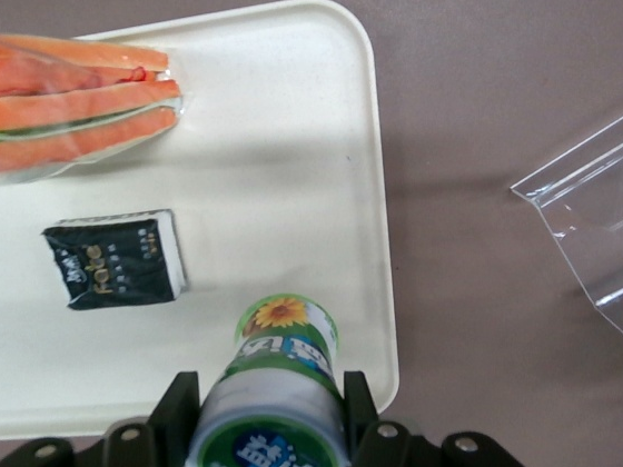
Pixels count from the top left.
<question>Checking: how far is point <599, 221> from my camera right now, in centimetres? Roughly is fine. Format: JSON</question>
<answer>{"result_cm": 26}</answer>
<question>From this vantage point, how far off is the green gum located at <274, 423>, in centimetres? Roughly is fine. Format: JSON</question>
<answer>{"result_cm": 13}</answer>
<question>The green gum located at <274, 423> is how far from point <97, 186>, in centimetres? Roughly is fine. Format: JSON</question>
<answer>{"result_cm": 20}</answer>
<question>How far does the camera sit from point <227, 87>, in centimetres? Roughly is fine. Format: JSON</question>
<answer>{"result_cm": 24}</answer>
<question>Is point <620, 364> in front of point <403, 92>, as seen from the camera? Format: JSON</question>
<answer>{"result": false}</answer>
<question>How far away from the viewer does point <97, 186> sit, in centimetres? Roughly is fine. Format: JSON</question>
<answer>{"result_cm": 27}</answer>
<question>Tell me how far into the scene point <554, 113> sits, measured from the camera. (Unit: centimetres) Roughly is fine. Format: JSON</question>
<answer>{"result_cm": 24}</answer>
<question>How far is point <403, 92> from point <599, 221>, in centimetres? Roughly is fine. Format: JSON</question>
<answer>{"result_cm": 14}</answer>
